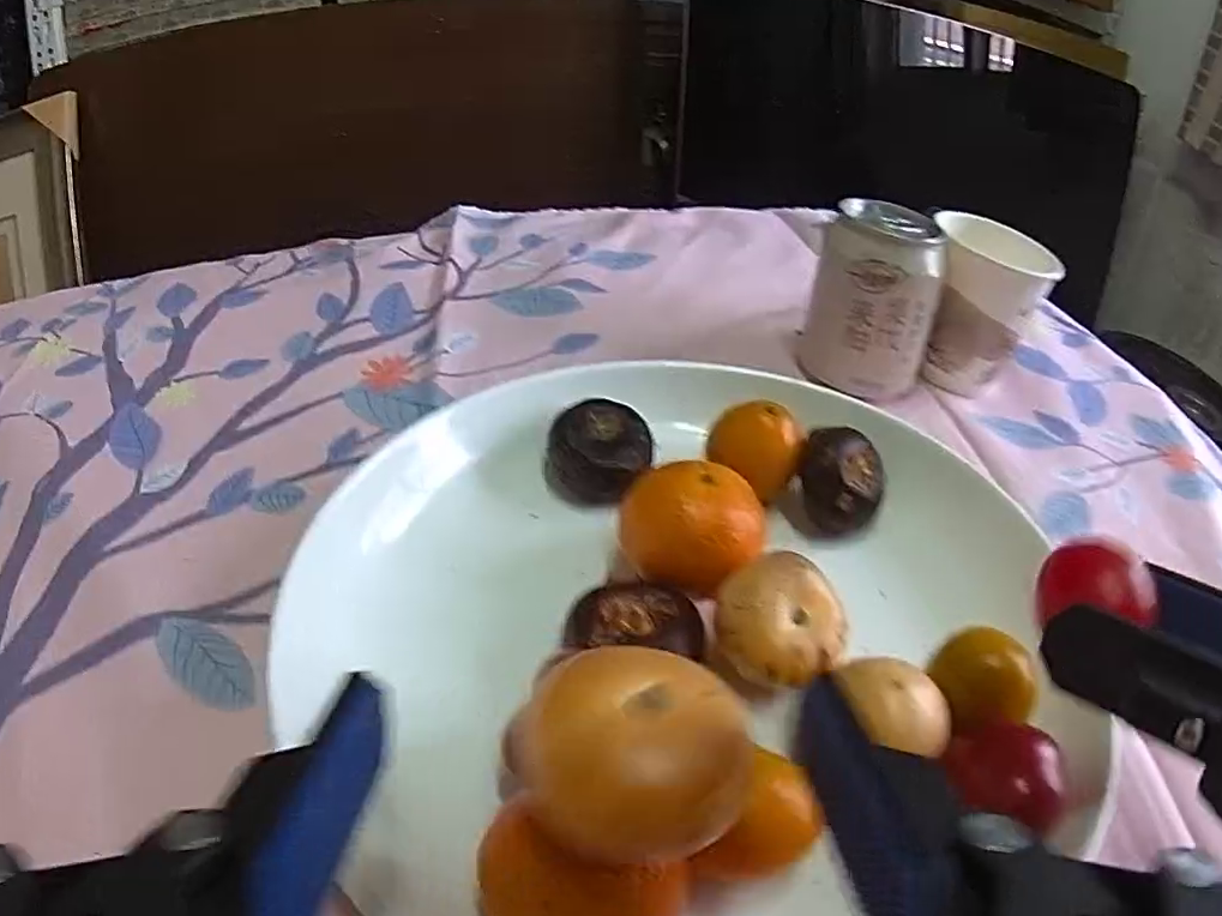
(1) If the photo were mistakenly rotated 180 degrees and then flipped left-to-right, which side of centre would the red tomato at column 1096, row 573 be on, left or right?
Solution: Right
(2) Setting something down next to the red tomato at column 1096, row 573 but not between the red tomato at column 1096, row 573 and the dark fruit at column 597, row 439, which side of the red tomato at column 1096, row 573 should it go, right or left?
Solution: Right
